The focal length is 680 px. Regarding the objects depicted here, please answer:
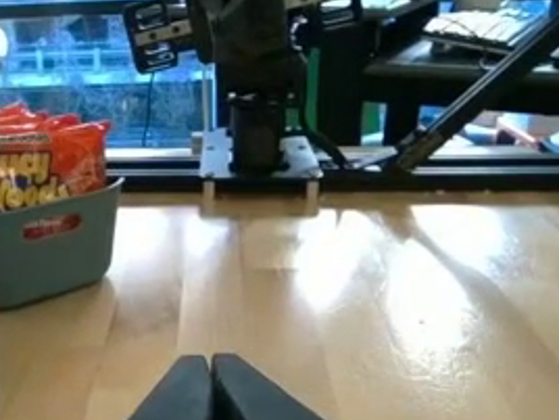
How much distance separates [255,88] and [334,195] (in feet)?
0.471

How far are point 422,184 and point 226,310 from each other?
34.1cm

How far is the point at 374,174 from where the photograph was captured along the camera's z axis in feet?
2.458

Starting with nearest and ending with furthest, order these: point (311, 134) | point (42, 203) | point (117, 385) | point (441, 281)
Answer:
point (117, 385)
point (42, 203)
point (441, 281)
point (311, 134)

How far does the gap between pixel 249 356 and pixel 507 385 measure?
6.01 inches

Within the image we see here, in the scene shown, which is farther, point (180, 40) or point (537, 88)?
point (537, 88)

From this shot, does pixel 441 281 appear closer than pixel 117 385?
No

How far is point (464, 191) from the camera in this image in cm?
76.9

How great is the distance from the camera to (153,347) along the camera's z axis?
437mm

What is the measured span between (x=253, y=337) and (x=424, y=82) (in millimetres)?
742

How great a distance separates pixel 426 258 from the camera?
59.7 centimetres

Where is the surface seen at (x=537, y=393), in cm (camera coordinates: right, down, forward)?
(14.6, 10.8, 42.0)

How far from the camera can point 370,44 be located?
115.6cm

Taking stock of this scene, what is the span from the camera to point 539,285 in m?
0.560

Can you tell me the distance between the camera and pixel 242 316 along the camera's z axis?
485 mm

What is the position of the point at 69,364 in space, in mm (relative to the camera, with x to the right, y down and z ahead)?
(-133, 98, 410)

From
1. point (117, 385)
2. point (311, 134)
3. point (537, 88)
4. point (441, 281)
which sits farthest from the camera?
point (537, 88)

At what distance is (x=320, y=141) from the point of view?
76.1cm

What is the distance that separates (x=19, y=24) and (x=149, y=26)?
299.8cm

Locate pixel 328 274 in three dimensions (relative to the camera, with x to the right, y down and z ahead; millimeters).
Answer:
(36, 52, 556)

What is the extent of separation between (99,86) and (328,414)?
3207mm

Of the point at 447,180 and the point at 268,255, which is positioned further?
the point at 447,180

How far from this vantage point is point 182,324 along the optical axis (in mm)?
470
